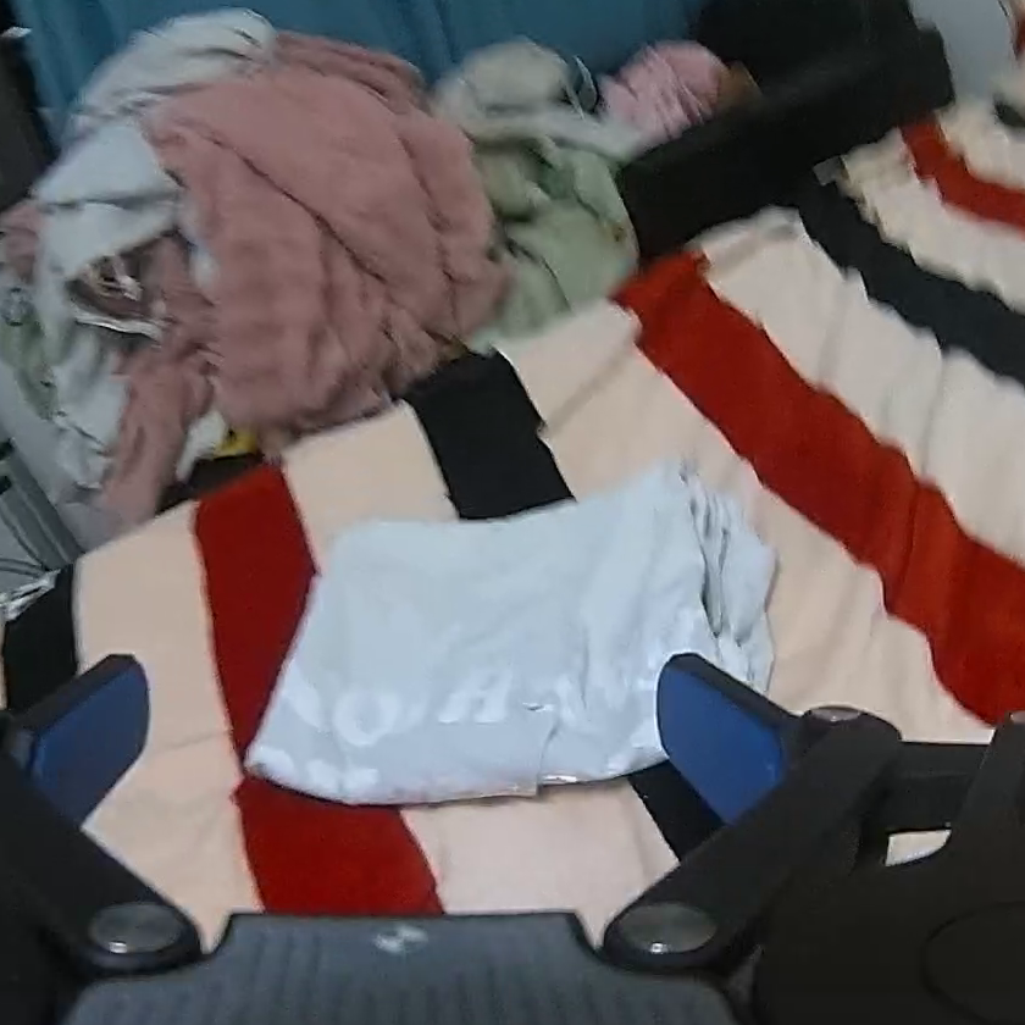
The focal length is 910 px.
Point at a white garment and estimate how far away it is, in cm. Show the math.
Position in the image: (460, 655)
Edge pixels: (275, 693), (768, 595)
Apparent size = √((768 - 275)² + (693 - 595)²) = 503 px
True size ≈ 27.9 cm
Distance = focal length · true size / apparent size = 910 · 27.9 / 503 = 50.5 cm
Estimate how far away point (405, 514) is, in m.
0.646
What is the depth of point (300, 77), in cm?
129.2
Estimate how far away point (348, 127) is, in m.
1.241
